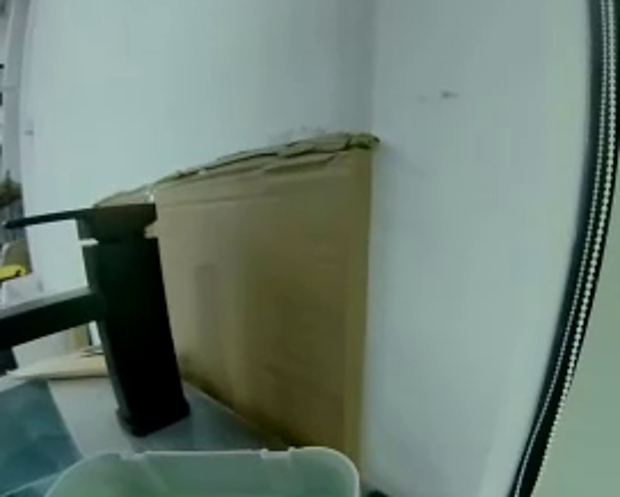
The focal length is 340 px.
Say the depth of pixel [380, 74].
194 mm or so.
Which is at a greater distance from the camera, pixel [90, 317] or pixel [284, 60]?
Looks like pixel [284, 60].
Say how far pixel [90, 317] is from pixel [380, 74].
239 mm
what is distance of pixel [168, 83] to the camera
Its depth is about 438 mm.
